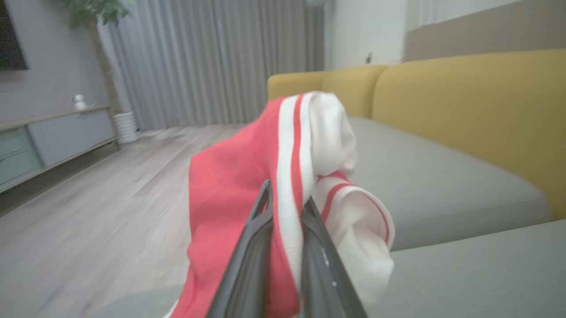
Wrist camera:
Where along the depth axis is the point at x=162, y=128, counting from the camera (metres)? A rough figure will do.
3.41 metres
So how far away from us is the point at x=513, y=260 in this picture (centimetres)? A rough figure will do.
29 centimetres
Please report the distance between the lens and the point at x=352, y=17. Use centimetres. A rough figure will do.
228 centimetres
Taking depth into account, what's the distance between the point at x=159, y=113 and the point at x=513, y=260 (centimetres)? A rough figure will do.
391 centimetres
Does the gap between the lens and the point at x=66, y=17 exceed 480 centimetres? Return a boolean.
false
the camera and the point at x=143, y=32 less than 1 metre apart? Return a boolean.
false
